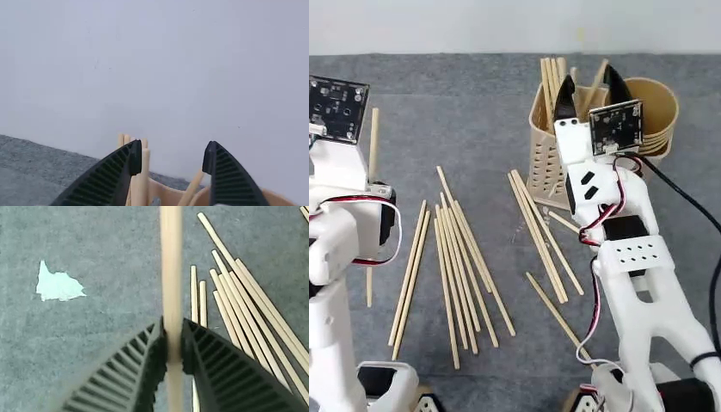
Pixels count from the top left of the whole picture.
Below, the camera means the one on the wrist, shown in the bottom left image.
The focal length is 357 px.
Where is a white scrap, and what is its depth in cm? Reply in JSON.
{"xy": [59, 284], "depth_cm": 34.4}
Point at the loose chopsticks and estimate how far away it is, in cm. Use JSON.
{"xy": [260, 318], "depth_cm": 31.6}
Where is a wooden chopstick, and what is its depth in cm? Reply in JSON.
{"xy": [170, 215], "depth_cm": 10.5}
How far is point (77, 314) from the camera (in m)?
0.334
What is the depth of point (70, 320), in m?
0.332
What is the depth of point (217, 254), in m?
0.340
